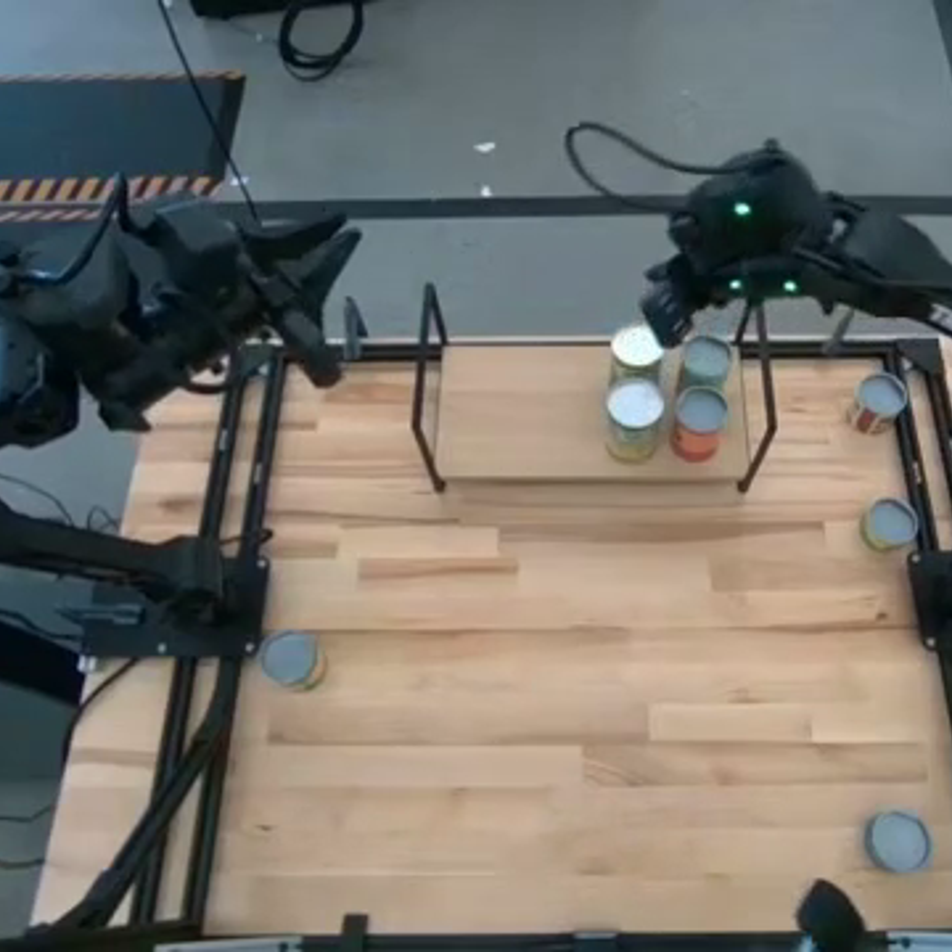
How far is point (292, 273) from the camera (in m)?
0.580
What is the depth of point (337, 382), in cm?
59.6
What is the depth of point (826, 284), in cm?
68.2
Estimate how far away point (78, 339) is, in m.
0.506
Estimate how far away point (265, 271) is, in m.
0.631
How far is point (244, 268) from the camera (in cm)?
61.0
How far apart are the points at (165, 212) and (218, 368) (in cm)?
11.8
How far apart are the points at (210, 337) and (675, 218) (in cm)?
40.6
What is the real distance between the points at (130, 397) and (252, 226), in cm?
14.8
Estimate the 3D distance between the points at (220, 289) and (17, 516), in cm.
38.4
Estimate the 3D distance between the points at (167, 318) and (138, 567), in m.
0.396
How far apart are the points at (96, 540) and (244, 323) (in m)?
0.381
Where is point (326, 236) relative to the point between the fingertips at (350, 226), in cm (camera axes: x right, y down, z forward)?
-1.9, 0.7, 0.5
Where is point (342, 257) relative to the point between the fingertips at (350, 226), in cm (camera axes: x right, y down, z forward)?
-0.3, 2.6, -0.9
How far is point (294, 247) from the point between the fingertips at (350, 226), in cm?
4.4
